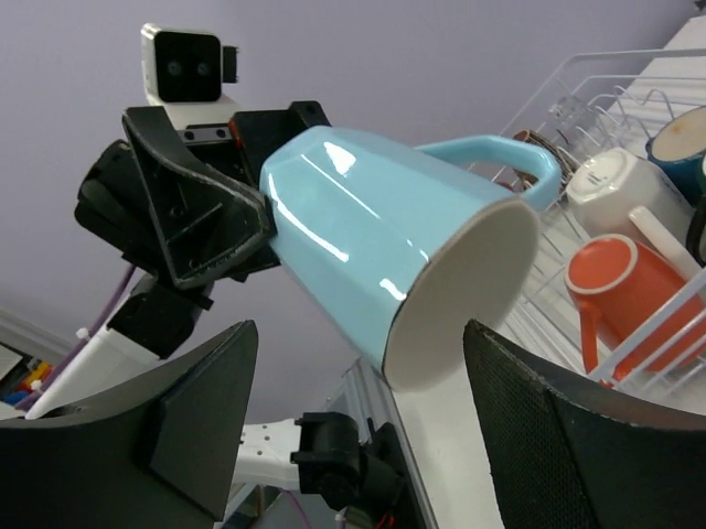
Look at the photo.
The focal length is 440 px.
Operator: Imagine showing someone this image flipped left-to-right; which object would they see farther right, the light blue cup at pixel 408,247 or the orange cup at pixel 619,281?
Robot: the light blue cup
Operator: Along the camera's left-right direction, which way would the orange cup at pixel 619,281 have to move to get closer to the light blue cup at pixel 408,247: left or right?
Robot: left
